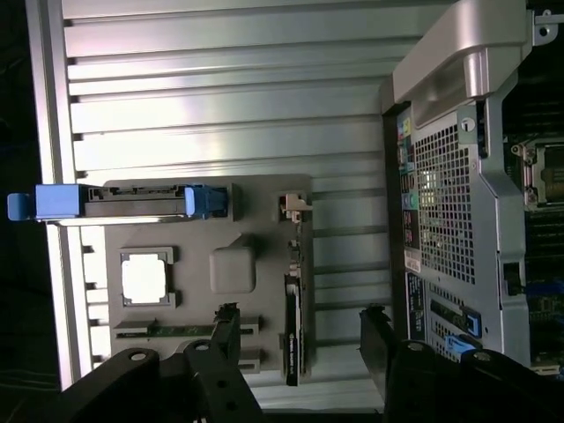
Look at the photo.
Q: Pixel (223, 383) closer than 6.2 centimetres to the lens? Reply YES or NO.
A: NO.
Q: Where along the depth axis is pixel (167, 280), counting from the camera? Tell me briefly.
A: The estimated depth of pixel (167, 280) from the camera is 35.2 centimetres.
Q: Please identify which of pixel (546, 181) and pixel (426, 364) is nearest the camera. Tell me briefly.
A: Comparing how far pixel (546, 181) and pixel (426, 364) are from the camera, the nearer is pixel (426, 364).
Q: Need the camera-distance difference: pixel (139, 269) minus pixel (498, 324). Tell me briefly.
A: From the viewpoint, pixel (139, 269) is farther than pixel (498, 324) by approximately 14.1 centimetres.
